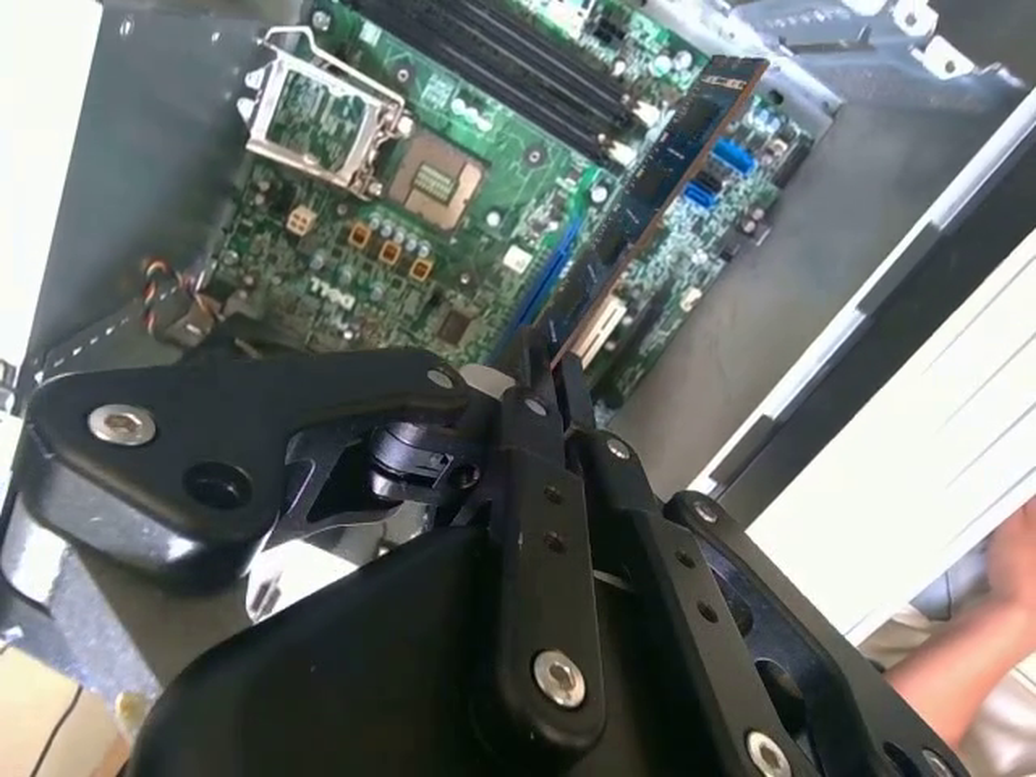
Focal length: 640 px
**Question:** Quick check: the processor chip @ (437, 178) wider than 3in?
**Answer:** No.

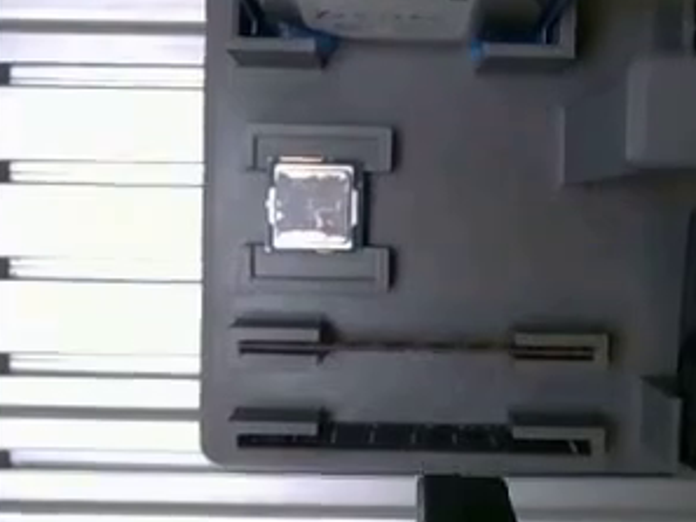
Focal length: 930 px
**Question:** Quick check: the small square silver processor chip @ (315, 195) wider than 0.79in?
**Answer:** Yes.

